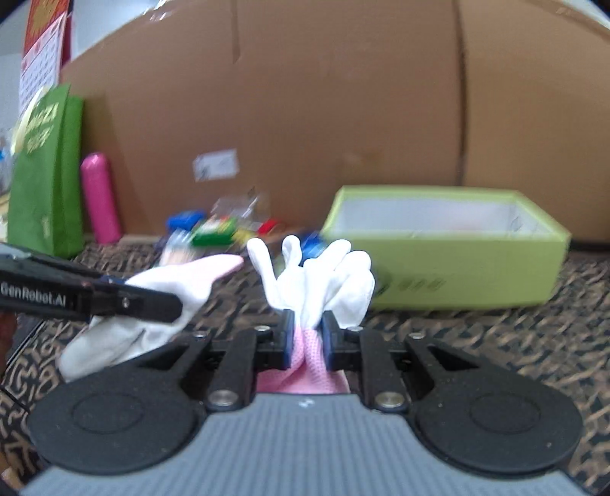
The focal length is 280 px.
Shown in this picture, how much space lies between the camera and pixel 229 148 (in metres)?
0.422

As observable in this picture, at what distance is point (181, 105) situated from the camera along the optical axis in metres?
0.401

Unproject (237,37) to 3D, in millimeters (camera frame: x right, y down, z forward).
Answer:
(-105, -328, 334)

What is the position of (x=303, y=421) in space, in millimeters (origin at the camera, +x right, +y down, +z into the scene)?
(-1, 34, 49)

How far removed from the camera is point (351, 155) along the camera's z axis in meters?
0.393

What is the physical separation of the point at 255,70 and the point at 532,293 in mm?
471

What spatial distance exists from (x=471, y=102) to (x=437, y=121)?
0.062 meters

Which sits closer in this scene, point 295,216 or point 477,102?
point 477,102

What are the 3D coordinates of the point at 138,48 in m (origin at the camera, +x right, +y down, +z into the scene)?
(-0.317, -0.382, 0.360)

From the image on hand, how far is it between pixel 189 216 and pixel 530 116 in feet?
1.906

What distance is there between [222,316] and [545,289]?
14.61 inches

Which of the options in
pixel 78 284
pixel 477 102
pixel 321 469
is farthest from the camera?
pixel 477 102

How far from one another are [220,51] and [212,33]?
0.135 ft

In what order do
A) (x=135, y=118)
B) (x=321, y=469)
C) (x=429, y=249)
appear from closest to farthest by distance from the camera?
(x=321, y=469), (x=429, y=249), (x=135, y=118)

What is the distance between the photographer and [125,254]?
0.456 meters

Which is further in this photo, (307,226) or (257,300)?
(307,226)

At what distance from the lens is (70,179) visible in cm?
42.6

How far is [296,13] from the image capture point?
30.4 centimetres

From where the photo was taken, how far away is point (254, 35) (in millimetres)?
330

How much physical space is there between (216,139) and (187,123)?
6.6 cm

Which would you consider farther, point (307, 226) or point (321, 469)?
point (307, 226)

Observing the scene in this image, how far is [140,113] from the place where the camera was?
1.378 ft

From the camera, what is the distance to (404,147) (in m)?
0.372
